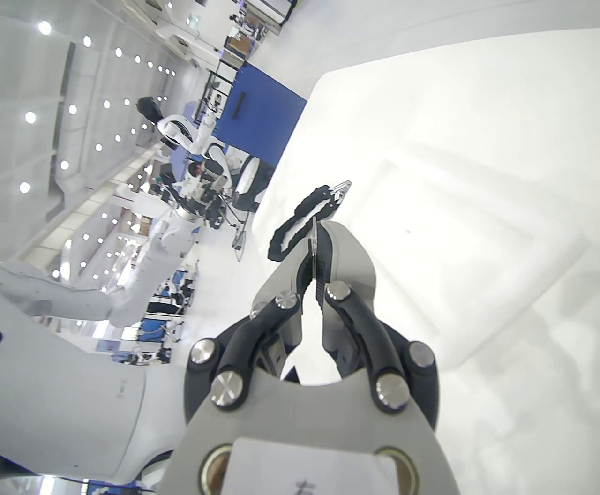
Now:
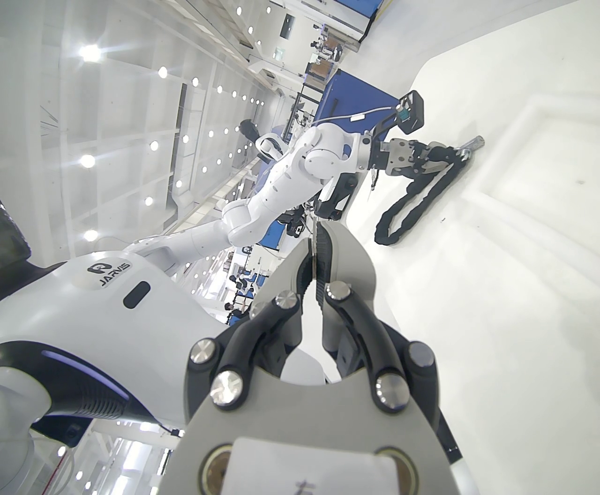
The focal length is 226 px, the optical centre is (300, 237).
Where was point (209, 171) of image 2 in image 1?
[105, 150]
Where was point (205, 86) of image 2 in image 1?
[99, 48]
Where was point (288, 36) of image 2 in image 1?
[204, 3]
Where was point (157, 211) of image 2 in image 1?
[36, 199]
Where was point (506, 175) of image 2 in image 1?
[359, 211]
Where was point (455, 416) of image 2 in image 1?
hidden
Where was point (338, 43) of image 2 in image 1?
[258, 22]
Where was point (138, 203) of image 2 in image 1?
[10, 190]
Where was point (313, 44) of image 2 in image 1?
[232, 17]
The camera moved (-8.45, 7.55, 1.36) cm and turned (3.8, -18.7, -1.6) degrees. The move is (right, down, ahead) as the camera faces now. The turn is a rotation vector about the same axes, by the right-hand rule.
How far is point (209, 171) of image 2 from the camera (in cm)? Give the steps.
Same point in image 1: (105, 150)
Lens distortion: too large to triangulate
Depth ≈ 656.4 cm
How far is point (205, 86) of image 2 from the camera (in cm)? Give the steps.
Same point in image 1: (99, 48)
Lens distortion: too large to triangulate
Depth ≈ 512.4 cm
